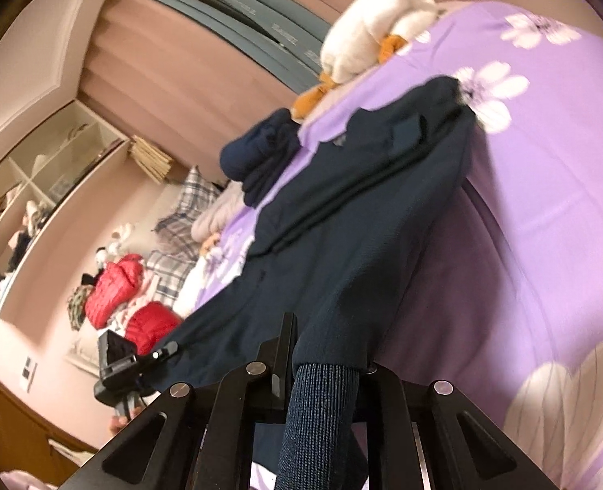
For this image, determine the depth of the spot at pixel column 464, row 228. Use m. 0.176
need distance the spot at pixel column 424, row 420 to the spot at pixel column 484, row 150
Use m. 0.260
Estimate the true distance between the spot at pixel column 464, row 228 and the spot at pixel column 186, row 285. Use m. 0.974
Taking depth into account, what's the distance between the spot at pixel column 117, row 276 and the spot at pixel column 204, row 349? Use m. 0.920
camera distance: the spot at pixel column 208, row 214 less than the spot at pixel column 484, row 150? no
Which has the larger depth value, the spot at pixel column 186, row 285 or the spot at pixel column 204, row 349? spot at pixel column 186, row 285
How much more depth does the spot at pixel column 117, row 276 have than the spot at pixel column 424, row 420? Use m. 0.863
